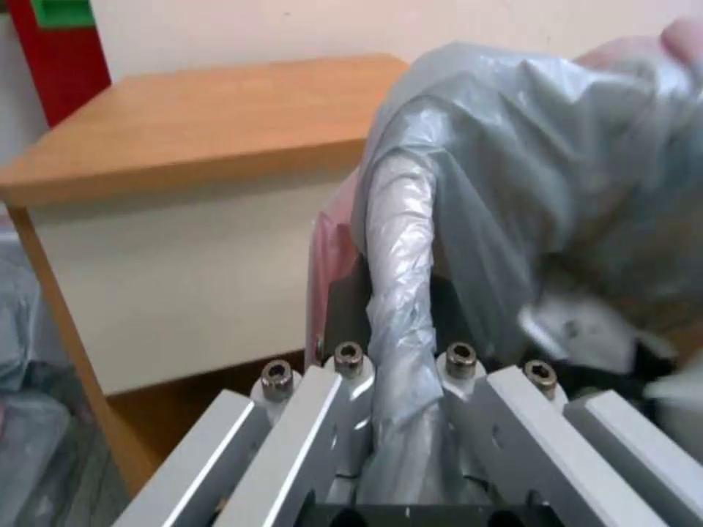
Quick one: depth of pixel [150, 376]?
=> Roughly 33.3 centimeters from the viewpoint.
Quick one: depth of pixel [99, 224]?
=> Roughly 26.6 centimeters from the viewpoint.
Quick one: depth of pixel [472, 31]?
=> Roughly 61.0 centimeters from the viewpoint.
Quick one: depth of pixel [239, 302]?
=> Roughly 32.2 centimeters from the viewpoint.
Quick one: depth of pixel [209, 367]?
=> Roughly 34.4 centimeters from the viewpoint.
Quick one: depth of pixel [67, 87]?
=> Roughly 63.7 centimeters from the viewpoint.
